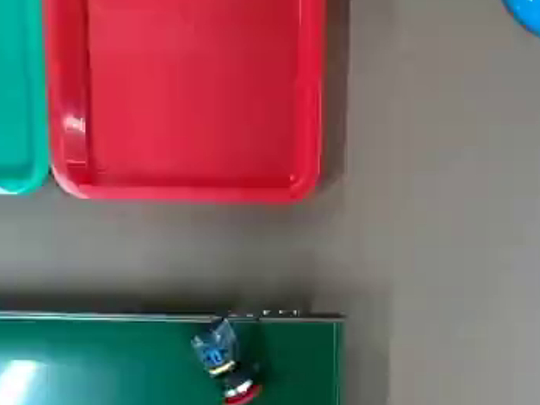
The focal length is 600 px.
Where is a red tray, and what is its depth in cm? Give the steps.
Location: (186, 5)
Endpoints: (47, 51), (321, 51)
Apparent size = 321 - 47 = 274 px
Actual size ≈ 25.9 cm
Distance = focal length × actual size / apparent size = 600 × 25.9 / 274 = 56.7 cm
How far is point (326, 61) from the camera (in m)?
0.591
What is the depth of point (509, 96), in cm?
59.4
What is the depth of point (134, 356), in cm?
57.6
